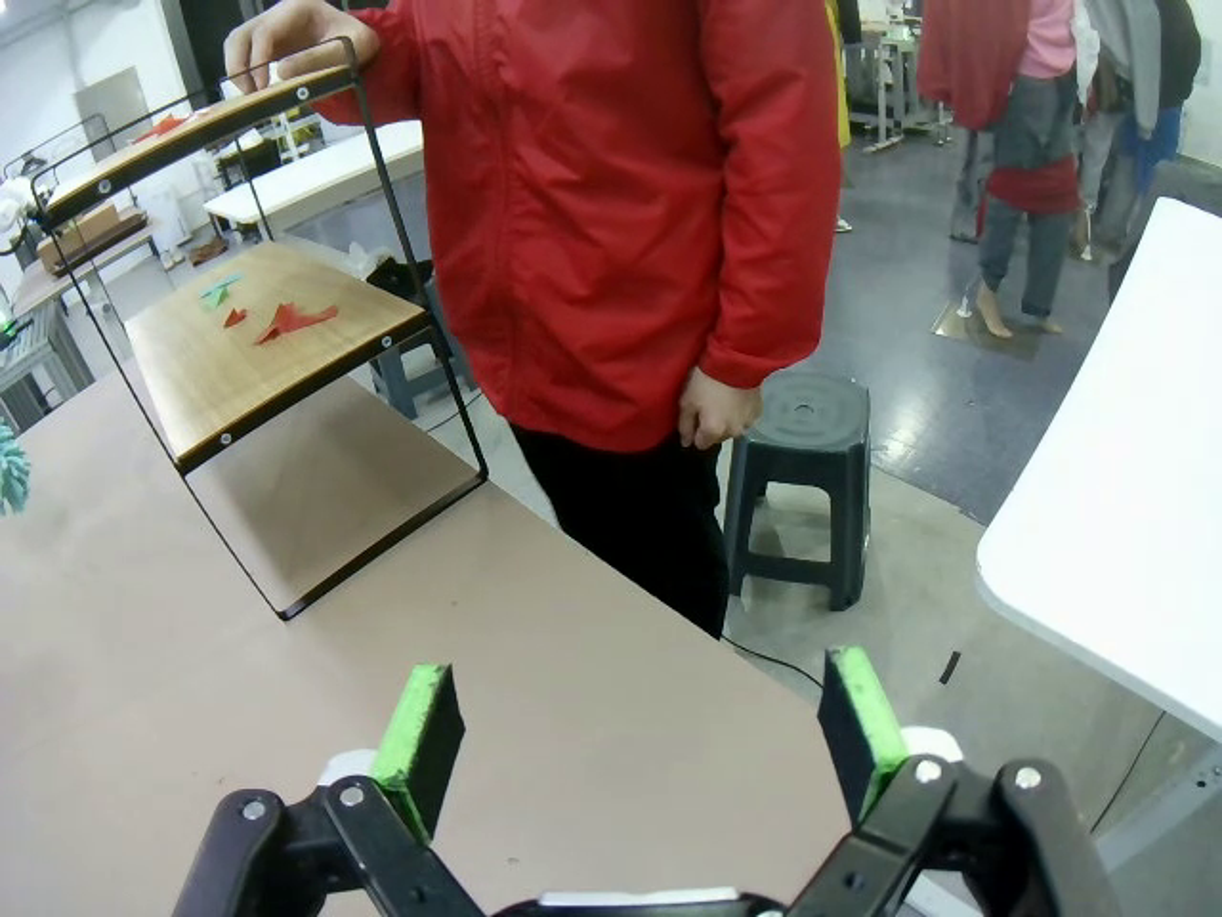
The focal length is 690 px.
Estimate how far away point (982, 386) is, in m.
1.95
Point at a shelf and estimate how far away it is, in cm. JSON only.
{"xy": [249, 365], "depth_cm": 45.6}
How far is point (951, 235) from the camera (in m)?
2.83
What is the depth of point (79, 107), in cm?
347.0
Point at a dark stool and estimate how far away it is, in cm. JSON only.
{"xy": [802, 478], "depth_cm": 128.7}
